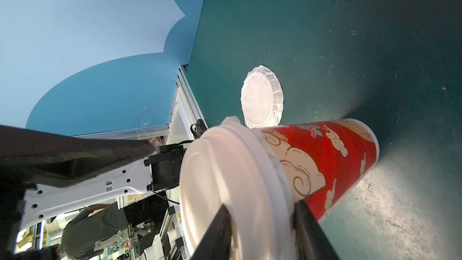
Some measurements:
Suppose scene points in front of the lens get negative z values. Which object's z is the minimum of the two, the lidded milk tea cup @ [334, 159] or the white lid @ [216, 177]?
the lidded milk tea cup
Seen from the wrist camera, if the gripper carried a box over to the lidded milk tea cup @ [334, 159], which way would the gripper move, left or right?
right
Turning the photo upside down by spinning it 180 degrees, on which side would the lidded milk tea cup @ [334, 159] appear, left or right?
left
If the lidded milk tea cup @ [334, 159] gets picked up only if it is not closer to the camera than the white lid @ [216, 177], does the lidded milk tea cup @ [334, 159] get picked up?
yes
